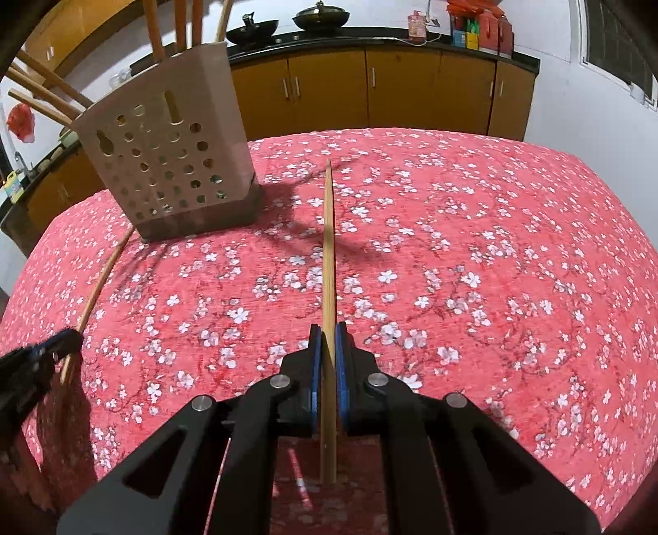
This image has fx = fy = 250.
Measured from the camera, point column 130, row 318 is 147 mm away.
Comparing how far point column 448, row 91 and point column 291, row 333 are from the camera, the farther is point column 448, row 91.
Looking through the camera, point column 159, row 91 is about 102 mm away.
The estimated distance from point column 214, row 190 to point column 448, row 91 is 1469 mm.
